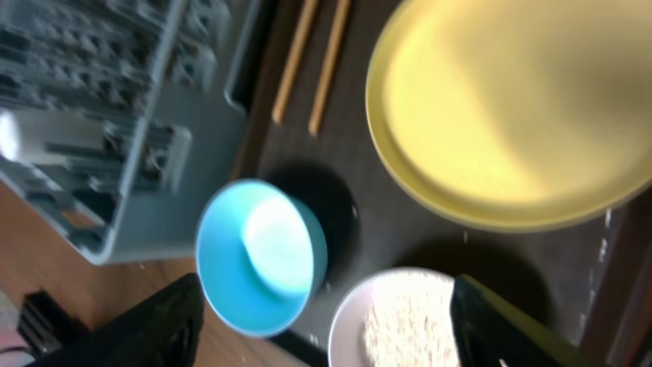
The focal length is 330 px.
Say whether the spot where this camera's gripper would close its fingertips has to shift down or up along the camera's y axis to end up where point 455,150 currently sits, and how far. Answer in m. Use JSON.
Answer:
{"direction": "up", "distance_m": 0.057}

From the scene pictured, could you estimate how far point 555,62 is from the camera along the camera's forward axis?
209mm

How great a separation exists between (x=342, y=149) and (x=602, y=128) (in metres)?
0.17

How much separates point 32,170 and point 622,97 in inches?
22.45

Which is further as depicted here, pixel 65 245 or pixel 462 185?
pixel 65 245

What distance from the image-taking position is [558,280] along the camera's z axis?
8.03 inches

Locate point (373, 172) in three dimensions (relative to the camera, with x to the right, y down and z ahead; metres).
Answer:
(0.040, -0.007, 0.265)

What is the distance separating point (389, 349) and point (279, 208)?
0.14 meters

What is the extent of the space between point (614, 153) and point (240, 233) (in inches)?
11.24

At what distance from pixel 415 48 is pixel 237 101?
0.17m

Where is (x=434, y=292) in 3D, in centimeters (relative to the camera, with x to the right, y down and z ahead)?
(7.8, 7.7, 23.0)

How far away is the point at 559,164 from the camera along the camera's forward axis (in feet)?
0.67

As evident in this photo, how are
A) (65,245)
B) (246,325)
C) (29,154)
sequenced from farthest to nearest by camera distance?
1. (65,245)
2. (29,154)
3. (246,325)

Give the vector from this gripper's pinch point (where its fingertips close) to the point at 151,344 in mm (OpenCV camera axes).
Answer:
(-35, -2, -28)

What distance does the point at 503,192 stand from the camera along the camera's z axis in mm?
218

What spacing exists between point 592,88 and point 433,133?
0.10m

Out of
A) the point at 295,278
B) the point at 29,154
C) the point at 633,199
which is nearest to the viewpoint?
the point at 633,199

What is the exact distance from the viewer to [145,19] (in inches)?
15.75

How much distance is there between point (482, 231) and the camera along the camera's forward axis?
22.6cm

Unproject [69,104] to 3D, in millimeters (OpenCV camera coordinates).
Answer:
(-359, -110, 464)

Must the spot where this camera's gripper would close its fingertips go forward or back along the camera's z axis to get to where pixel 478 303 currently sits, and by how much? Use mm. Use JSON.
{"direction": "back", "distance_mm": 17}

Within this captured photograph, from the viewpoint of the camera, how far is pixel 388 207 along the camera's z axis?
0.846ft

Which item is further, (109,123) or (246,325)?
(109,123)

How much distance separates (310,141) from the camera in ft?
0.96

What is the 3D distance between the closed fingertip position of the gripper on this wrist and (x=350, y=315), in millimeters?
156

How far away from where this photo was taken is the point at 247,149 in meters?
0.32
